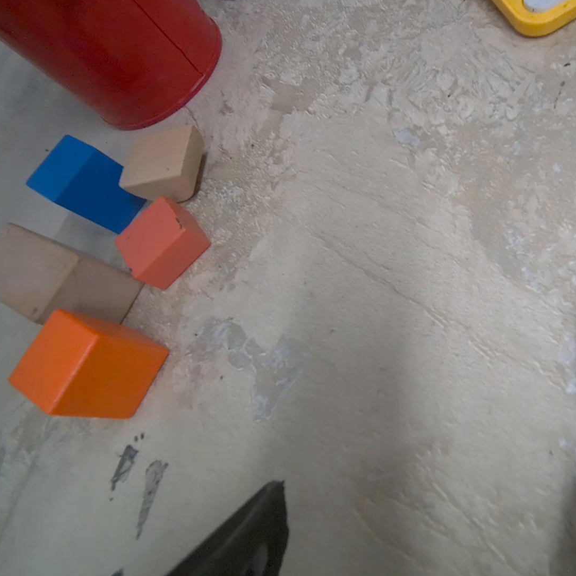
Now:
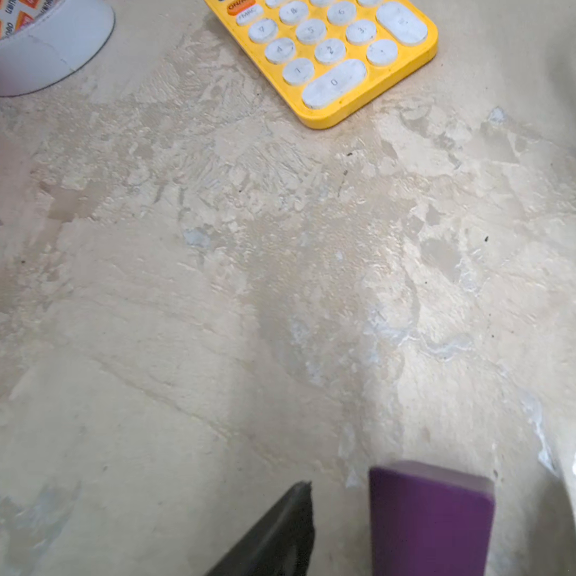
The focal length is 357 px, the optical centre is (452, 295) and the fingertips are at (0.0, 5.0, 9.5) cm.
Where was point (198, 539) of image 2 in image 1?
[419, 408]
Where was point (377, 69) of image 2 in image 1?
out of view
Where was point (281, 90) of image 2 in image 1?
out of view
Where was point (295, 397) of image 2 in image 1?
[511, 299]
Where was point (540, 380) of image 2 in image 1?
out of view
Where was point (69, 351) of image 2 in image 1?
[295, 226]
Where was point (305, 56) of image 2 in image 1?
out of view
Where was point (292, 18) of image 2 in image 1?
out of view
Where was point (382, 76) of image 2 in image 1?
out of view
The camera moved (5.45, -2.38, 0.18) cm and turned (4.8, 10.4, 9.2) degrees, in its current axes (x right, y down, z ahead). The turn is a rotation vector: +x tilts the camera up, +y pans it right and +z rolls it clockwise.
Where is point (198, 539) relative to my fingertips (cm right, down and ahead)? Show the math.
In image 1: (419, 408)
Lens distortion: small
Without the rotation = (419, 408) rotated by (-4.8, -10.4, -9.2) degrees = (372, 455)
Disparity in x = 372 - 198 = 174 px
Pixels from centre = 372 - 452 = -80 px
Depth = (focal length · move right - pixels from centre · move ahead) / disparity = (357 · 5.45 - (-80) · 0.18) / 174 = (1945.65 - (-14.4)) / 174 = 1960.05 / 174 = 11.3 cm
Right of the camera ≈ -8.0 cm
Down from the camera ≈ 7.3 cm
From the fingertips = (right, down, depth) - fingertips = (-8.0, 7.3, 11.3) - (0.0, 5.0, 9.5) = (-8.0, 2.3, 1.8) cm
Between the fingers? no
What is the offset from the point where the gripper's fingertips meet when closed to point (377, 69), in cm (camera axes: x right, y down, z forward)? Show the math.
In image 1: out of view, so can't triangulate
Estimated depth ≈ 17.6 cm
Right of the camera ≈ -3.7 cm
Down from the camera ≈ -10.4 cm
From the fingertips = (right, down, depth) - fingertips = (-3.7, -10.4, 17.6) - (0.0, 5.0, 9.5) = (-3.7, -15.4, 8.1) cm
Between the fingers? no
